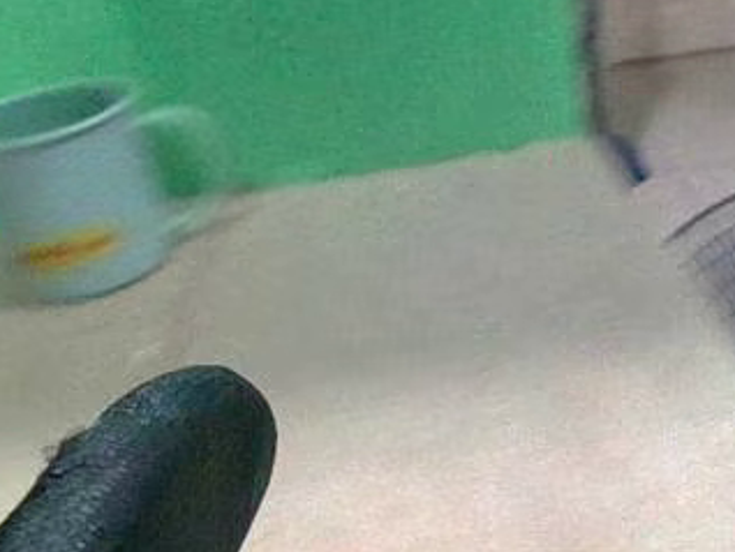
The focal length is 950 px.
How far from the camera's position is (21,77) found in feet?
1.612

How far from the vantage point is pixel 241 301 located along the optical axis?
0.417 meters

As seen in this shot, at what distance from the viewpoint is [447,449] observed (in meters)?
0.303

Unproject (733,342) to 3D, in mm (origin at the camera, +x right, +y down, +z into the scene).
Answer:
(133, 24, 330)

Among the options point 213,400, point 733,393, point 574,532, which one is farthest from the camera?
point 733,393

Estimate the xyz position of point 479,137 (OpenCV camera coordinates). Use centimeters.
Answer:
(6.0, -7.3, 50.1)

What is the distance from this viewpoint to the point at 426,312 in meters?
0.383

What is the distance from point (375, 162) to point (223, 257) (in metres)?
0.103

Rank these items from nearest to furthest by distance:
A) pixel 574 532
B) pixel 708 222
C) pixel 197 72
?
pixel 574 532 < pixel 197 72 < pixel 708 222

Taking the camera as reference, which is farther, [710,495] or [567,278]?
[567,278]

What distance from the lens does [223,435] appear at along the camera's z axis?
8.8cm

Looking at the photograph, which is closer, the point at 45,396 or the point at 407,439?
the point at 407,439

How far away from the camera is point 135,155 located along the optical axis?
0.436 meters

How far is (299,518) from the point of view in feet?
0.928

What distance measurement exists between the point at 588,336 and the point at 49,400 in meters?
0.204

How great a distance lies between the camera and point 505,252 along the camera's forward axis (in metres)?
0.416

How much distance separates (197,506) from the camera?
0.080 meters

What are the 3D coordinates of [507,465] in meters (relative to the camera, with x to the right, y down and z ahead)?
(0.044, 0.060, 0.290)

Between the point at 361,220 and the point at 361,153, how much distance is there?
5.3cm

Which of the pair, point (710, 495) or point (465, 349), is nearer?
point (710, 495)

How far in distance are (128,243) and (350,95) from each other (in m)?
0.135

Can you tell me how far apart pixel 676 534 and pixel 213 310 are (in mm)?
228

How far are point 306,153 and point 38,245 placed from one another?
0.146m
